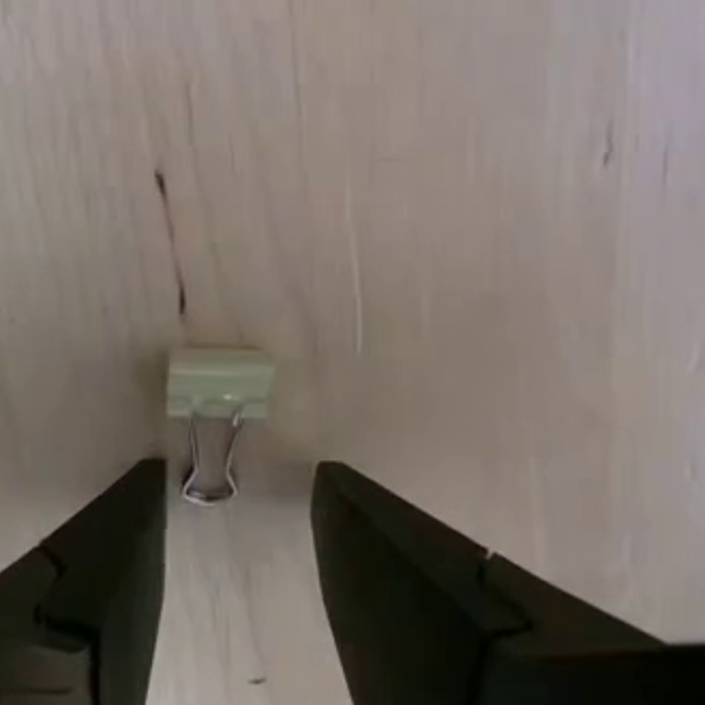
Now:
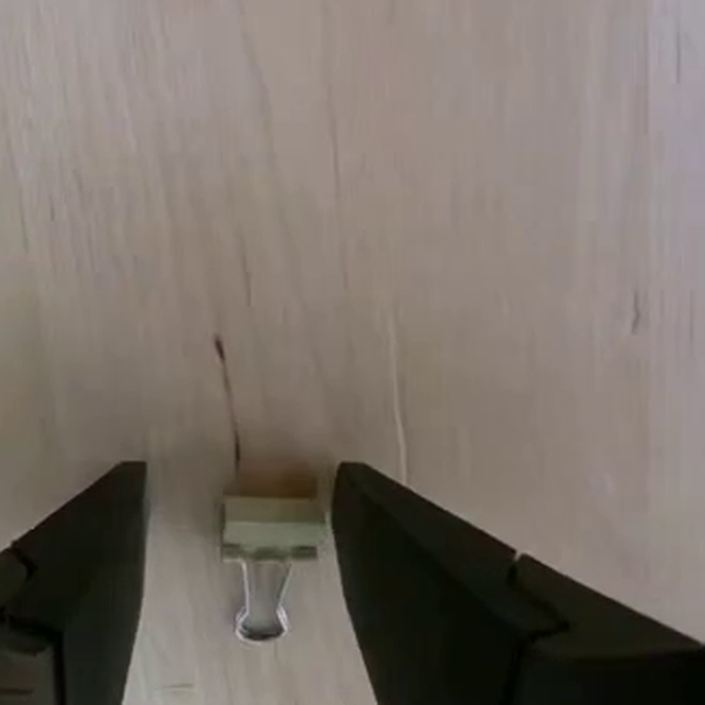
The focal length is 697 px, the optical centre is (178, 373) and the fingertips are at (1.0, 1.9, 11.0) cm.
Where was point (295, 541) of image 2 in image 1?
[244, 394]
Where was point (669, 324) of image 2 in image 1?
[643, 158]
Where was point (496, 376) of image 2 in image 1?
[460, 221]
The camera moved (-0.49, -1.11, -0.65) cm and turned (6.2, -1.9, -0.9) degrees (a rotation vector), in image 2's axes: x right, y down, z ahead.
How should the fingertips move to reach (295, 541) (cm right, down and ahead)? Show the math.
Same point in image 1: (244, 394)
Lens distortion: small
Corrected for the turn = (244, 394) rotated by (-6.2, 1.9, 0.9) degrees = (267, 471)
Disparity in y = 471 − 541 = -70 px
Pixels from centre = 471 − 373 = 98 px
Depth = (focal length × move down − pixels from centre × move ahead) ÷ disparity = (697 × (-1.11) − 98 × (-0.65)) ÷ (-70) = (-773.67 − (-63.7)) ÷ (-70) = -709.97 ÷ (-70) = 10.1 cm
Right of the camera = (x − centre x) × depth ÷ focal length = (295 − 178) × 10.1 ÷ 697 = 1.7 cm
Down from the camera = (y − centre y) × depth ÷ focal length = (541 − 373) × 10.1 ÷ 697 = 2.4 cm
Offset = (right, down, depth) − fingertips = (1.7, 2.4, 10.1) − (1.0, 1.9, 11.0) = (0.7, 0.5, -0.9) cm
Between the fingers? yes
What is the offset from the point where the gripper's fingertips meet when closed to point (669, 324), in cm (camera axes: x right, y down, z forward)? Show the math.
Same point in image 1: (643, 158)
Lens distortion: small
Corrected for the turn = (643, 158) rotated by (-6.2, 1.9, 0.9) degrees = (667, 242)
Disparity in y = 242 − 324 = -82 px
Pixels from centre = 242 − 373 = -131 px
Depth = (focal length × move down − pixels from centre × move ahead) ÷ disparity = (697 × (-1.11) − (-131) × (-0.65)) ÷ (-82) = (-773.67 − 85.15) ÷ (-82) = -858.82 ÷ (-82) = 10.5 cm
Right of the camera = (x − centre x) × depth ÷ focal length = (669 − 178) × 10.5 ÷ 697 = 7.4 cm
Down from the camera = (y − centre y) × depth ÷ focal length = (324 − 373) × 10.5 ÷ 697 = -0.7 cm
Offset = (right, down, depth) − fingertips = (7.4, -0.7, 10.5) − (1.0, 1.9, 11.0) = (6.4, -2.6, -0.5) cm
Between the fingers? no
